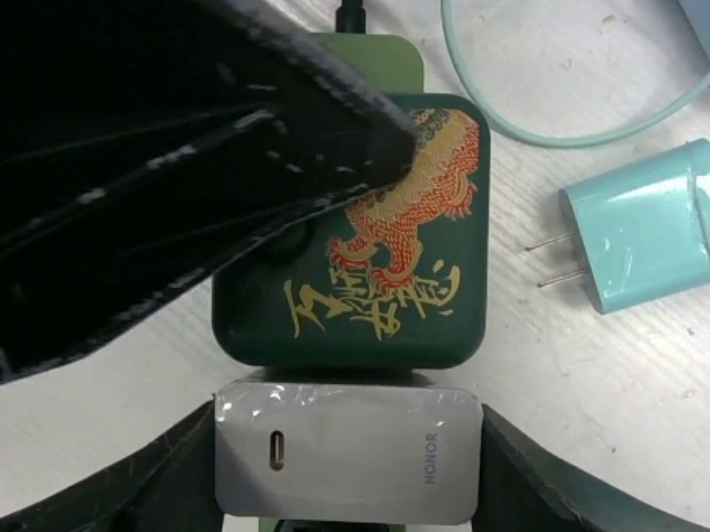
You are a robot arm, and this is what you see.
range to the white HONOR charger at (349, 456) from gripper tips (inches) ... 1
